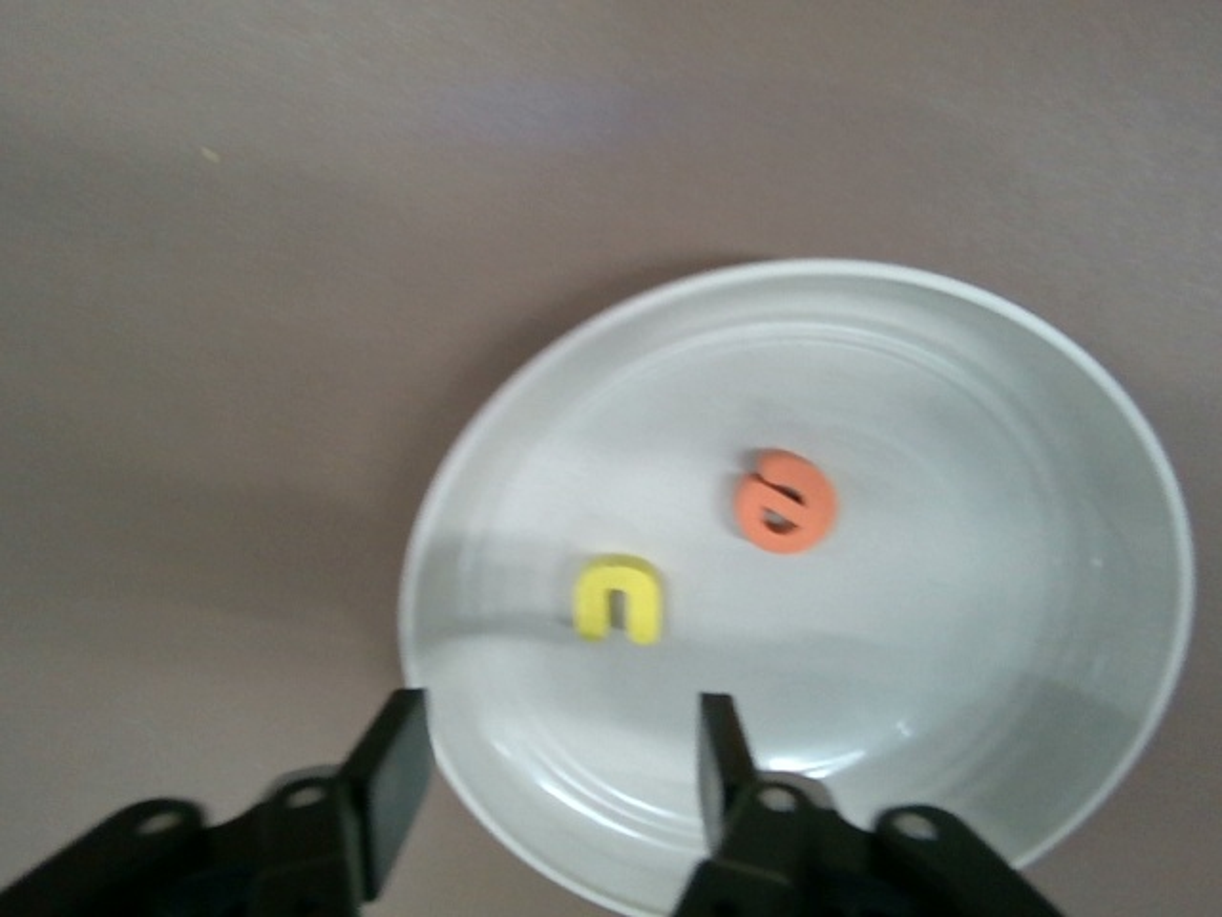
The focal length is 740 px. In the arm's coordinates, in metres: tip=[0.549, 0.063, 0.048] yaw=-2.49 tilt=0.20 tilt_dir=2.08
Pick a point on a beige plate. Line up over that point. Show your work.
Beige plate: at (1072, 383)
Where the gripper would land: (579, 631)
Error right in the image ~ 0.117 m
Error up in the image ~ 0.071 m
Image right, in the arm's axes = (cos(yaw), sin(yaw)) = (cos(-2.49), sin(-2.49)) = (-0.795, -0.606)
Image up, in the arm's axes = (-sin(yaw), cos(yaw)) = (0.606, -0.795)
Move = error right * image right + error up * image up = 0.117 * (-0.795, -0.606) + 0.071 * (0.606, -0.795) = (-0.050, -0.127) m
New position = tip + move = (0.549, 0.063) + (-0.050, -0.127) = (0.499, -0.064) m
Distance to move = sqrt((-0.050)**2 + (-0.127)**2) = 0.136 m
Lined up before moving (within 0.02 m)? 0.136 >= 0.02, so no
